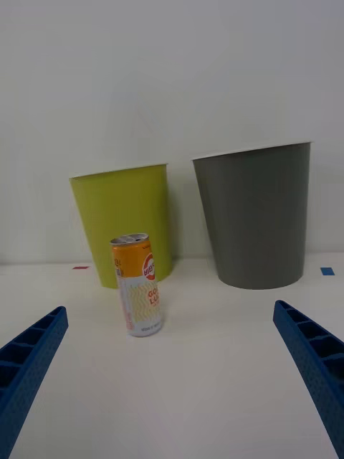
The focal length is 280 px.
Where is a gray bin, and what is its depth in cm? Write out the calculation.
Location: (256, 217)
Edges: (207, 226), (306, 212)
Span in pixels = √((306 - 207)² + (226 - 212)²) = 100 px
Real span ≈ 16.5 cm
Distance = focal length · real span / span in pixels = 280 · 16.5 / 100 = 46.2 cm
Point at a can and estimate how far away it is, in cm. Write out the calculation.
Location: (134, 263)
Edges: (128, 234), (147, 335)
Span in pixels = √((147 - 128)² + (335 - 234)²) = 103 px
Real span ≈ 13.9 cm
Distance = focal length · real span / span in pixels = 280 · 13.9 / 103 = 37.8 cm
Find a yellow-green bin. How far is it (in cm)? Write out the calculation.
Location: (105, 208)
Edges: (86, 233), (168, 221)
Span in pixels = √((168 - 86)² + (233 - 221)²) = 83 px
Real span ≈ 16.2 cm
Distance = focal length · real span / span in pixels = 280 · 16.2 / 83 = 54.7 cm
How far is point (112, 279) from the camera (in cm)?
55.6
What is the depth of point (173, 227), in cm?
69.0
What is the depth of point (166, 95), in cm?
60.1
